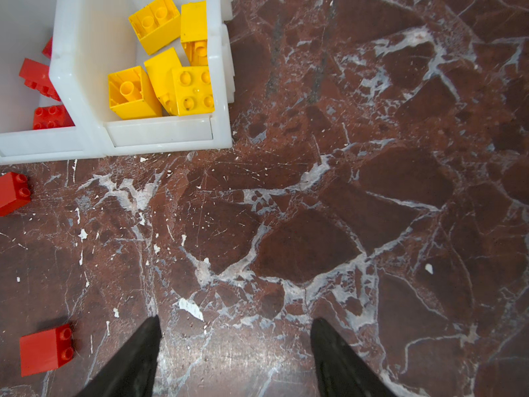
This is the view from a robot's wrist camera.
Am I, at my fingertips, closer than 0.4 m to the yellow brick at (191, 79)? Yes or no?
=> Yes.
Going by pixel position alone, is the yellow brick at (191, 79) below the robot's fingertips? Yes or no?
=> No.
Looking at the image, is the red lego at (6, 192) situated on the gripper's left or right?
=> From what I can see, left.
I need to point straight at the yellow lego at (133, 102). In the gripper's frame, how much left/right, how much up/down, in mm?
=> The in-plane displacement from the gripper axis to the yellow lego at (133, 102) amounts to 82 mm to the left and 70 mm up.
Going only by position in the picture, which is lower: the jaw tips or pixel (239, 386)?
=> In the picture, pixel (239, 386) appears lower than the jaw tips.
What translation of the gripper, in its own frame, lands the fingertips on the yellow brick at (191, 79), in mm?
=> In the end effector's own frame, reaching the yellow brick at (191, 79) takes a move of 29 mm to the left, 87 mm up and 127 mm forward.
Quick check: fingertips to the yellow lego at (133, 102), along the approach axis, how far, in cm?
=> 14.5 cm ahead.
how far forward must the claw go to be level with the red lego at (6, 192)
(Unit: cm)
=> Roughly 15.4 cm ahead of the tips.
